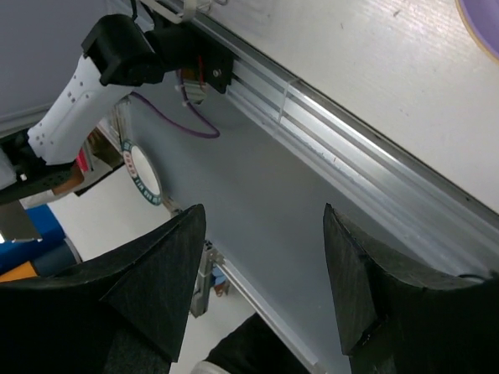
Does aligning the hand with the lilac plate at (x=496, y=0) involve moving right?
yes
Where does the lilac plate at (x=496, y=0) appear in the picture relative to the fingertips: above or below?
In the picture, the lilac plate at (x=496, y=0) is above the fingertips.
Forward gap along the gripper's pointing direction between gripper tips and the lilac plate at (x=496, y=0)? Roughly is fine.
Close to 15 centimetres.
